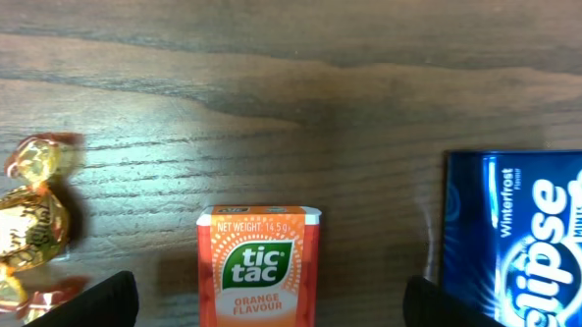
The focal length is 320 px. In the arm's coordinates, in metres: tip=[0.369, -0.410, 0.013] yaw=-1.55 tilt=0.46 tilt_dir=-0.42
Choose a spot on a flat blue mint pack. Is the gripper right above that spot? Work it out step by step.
Flat blue mint pack: at (521, 236)
Going straight down, the gripper lands at: (263, 290)
Gap right in the picture: about 0.081 m
Gap up in the picture: about 0.017 m
Picture right, in the arm's axes = (cos(yaw), sin(yaw)) = (cos(-1.55), sin(-1.55)) = (0.021, -1.000)
Picture up, in the arm's axes = (-sin(yaw), cos(yaw)) = (1.000, 0.021)
Move = gap right * picture right + gap up * picture up = 0.081 * (0.021, -1.000) + 0.017 * (1.000, 0.021) = (0.019, -0.081) m
New position = tip + move = (0.369, -0.410) + (0.019, -0.081) = (0.388, -0.491) m
Distance to move = sqrt(0.019^2 + (-0.081)^2) = 0.083 m
Lined up (within 0.02 m)? 0.083 >= 0.02, so no
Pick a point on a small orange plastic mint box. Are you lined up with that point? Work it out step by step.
Small orange plastic mint box: at (258, 245)
Going straight down, the gripper lands at: (263, 290)
Gap right in the picture: about -0.002 m
Gap up in the picture: about 0.014 m
Picture right, in the arm's axes = (cos(yaw), sin(yaw)) = (cos(-1.55), sin(-1.55)) = (0.021, -1.000)
Picture up, in the arm's axes = (-sin(yaw), cos(yaw)) = (1.000, 0.021)
Move = gap right * picture right + gap up * picture up = -0.002 * (0.021, -1.000) + 0.014 * (1.000, 0.021) = (0.014, 0.002) m
New position = tip + move = (0.369, -0.410) + (0.014, 0.002) = (0.383, -0.408) m
Distance to move = sqrt(0.014^2 + 0.002^2) = 0.014 m
Lined up (within 0.02 m)? 0.014 < 0.02, so yes
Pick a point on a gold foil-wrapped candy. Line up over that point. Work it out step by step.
Gold foil-wrapped candy: at (20, 231)
Going straight down, the gripper lands at: (263, 290)
Gap right in the picture: about -0.074 m
Gap up in the picture: about 0.019 m
Picture right, in the arm's axes = (cos(yaw), sin(yaw)) = (cos(-1.55), sin(-1.55)) = (0.021, -1.000)
Picture up, in the arm's axes = (-sin(yaw), cos(yaw)) = (1.000, 0.021)
Move = gap right * picture right + gap up * picture up = -0.074 * (0.021, -1.000) + 0.019 * (1.000, 0.021) = (0.017, 0.074) m
New position = tip + move = (0.369, -0.410) + (0.017, 0.074) = (0.386, -0.336) m
Distance to move = sqrt(0.017^2 + 0.074^2) = 0.076 m
Lined up already (within 0.02 m)? 0.076 >= 0.02, so no
